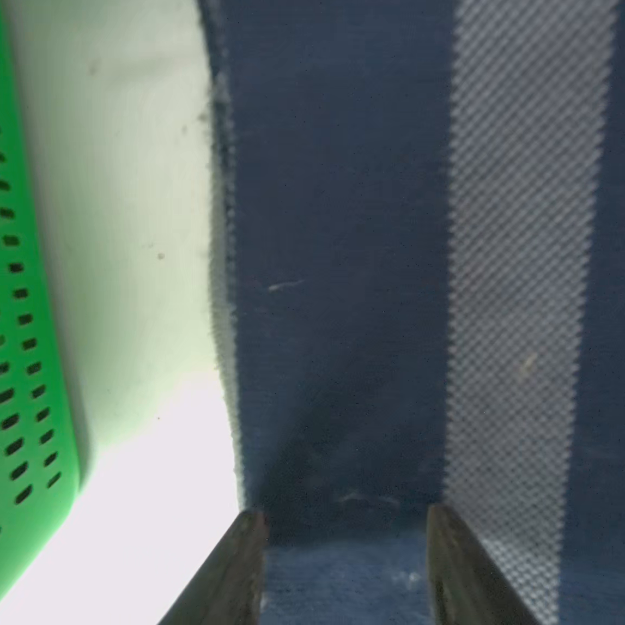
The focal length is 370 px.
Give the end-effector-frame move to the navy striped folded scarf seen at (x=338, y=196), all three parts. right by 0.5cm, up by 6.8cm, forward by 3.5cm
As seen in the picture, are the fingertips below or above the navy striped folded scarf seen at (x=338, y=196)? below
